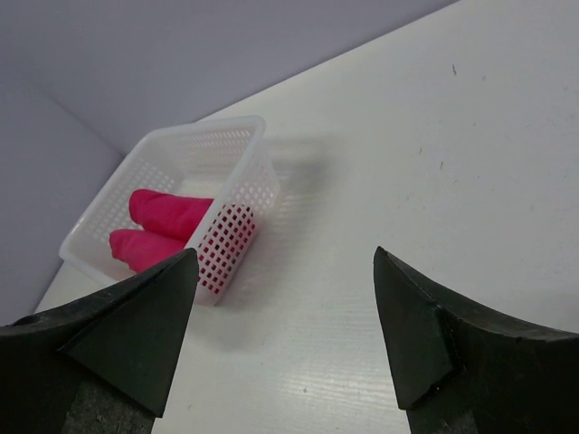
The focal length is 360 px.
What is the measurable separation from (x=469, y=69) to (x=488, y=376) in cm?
47.5

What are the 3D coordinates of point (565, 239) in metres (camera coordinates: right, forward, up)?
(0.213, 0.279, -0.019)

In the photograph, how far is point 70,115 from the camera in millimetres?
902

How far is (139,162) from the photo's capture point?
0.643 meters

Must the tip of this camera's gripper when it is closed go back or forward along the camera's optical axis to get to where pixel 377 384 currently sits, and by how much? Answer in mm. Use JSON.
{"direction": "forward", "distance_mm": 145}

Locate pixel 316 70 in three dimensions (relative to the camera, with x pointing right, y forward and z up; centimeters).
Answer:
(3.6, 65.7, 26.7)

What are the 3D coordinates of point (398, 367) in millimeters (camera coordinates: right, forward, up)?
(32, 113, -49)

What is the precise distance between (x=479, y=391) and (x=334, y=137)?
47.5 cm

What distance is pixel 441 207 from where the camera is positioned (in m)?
0.356

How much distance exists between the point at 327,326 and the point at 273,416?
9.5cm

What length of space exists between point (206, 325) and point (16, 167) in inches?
26.16

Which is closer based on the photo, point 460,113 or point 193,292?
point 193,292

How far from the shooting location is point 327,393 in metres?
0.312

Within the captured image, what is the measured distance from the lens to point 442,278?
315mm

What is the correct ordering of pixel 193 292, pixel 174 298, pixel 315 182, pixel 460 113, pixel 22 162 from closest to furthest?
pixel 174 298 < pixel 193 292 < pixel 460 113 < pixel 315 182 < pixel 22 162

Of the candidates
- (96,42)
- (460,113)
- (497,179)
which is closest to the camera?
(497,179)

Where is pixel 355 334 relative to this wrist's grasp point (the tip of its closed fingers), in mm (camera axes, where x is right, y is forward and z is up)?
(59, 180, -92)

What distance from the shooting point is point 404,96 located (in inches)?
18.93

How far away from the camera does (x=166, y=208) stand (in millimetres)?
513

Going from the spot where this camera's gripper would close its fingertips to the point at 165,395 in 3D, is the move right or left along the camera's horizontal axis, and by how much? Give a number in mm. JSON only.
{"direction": "left", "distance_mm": 38}

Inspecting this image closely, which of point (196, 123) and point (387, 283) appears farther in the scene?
point (196, 123)

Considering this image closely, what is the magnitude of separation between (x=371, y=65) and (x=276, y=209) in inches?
11.21

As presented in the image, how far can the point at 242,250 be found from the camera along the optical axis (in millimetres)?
462

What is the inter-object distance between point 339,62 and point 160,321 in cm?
60.8

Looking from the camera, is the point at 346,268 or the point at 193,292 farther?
the point at 346,268

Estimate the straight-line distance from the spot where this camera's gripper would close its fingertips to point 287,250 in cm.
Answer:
29.0

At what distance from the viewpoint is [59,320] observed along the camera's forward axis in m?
0.076
